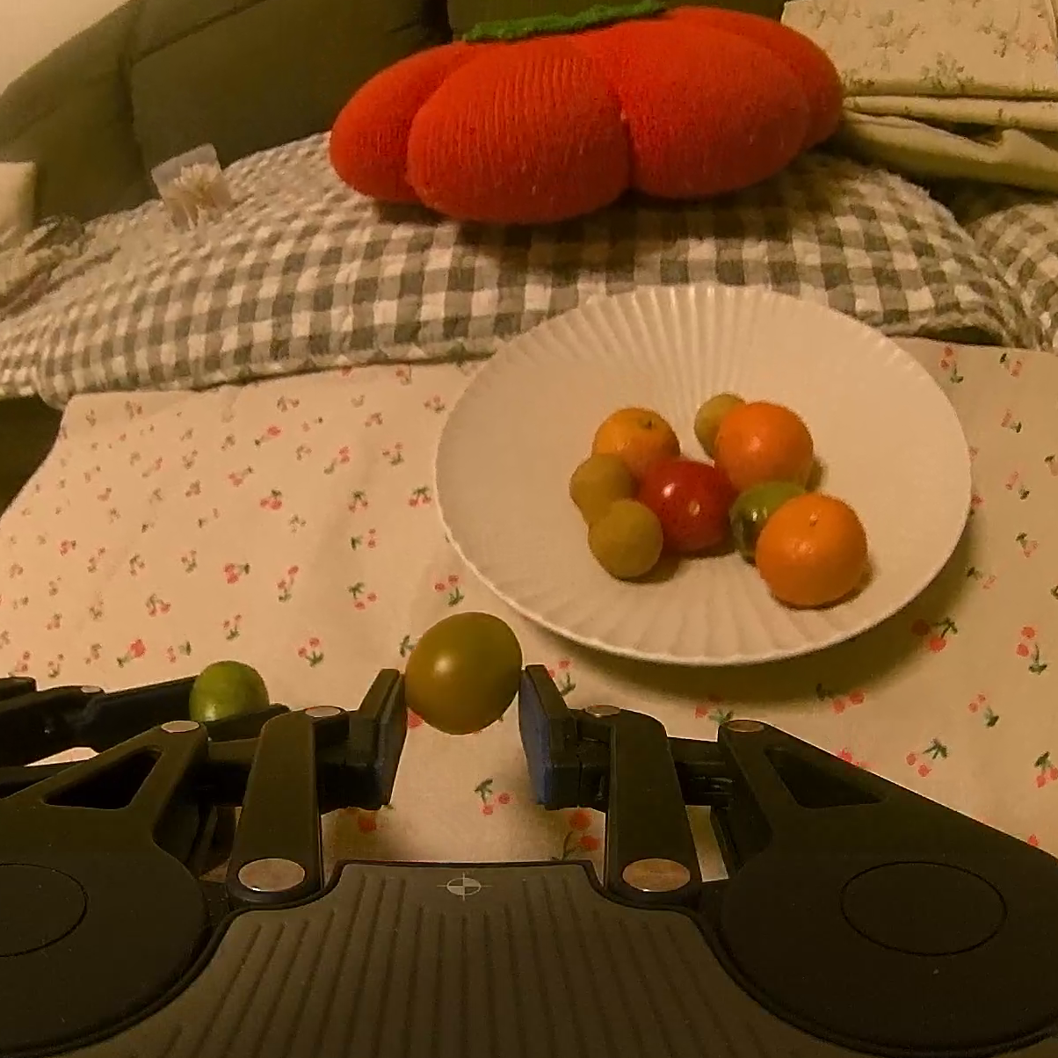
**Question:** For a two-finger grasp, how wide is the yellow-green fruit @ 628,539?
**Answer:** 24mm

**Question:** At what distance from the camera does the olive fruit @ 467,662 appear?
**Answer:** 136mm

**Question:** Which is closer to where the photo was taken from, the large orange-red knitted pumpkin cushion or the yellow-green fruit @ 628,539?
**Answer:** the yellow-green fruit

